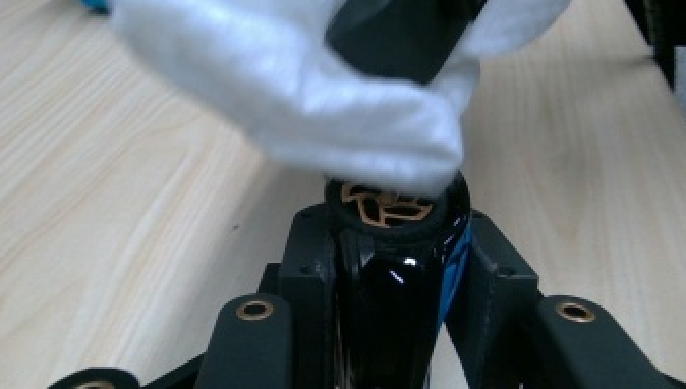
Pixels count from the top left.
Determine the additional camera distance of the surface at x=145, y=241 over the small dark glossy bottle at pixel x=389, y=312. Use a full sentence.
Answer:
Taking the small dark glossy bottle at pixel x=389, y=312 as the reference, the surface at x=145, y=241 is farther away by 92 mm.
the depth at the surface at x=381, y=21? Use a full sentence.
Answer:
Looking through the camera, the surface at x=381, y=21 is about 68 mm away.
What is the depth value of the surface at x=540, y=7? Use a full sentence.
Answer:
The surface at x=540, y=7 sits 80 mm from the camera.
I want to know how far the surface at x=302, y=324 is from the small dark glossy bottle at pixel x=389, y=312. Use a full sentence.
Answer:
A string stretched from the surface at x=302, y=324 to the small dark glossy bottle at pixel x=389, y=312 would measure 14 mm.
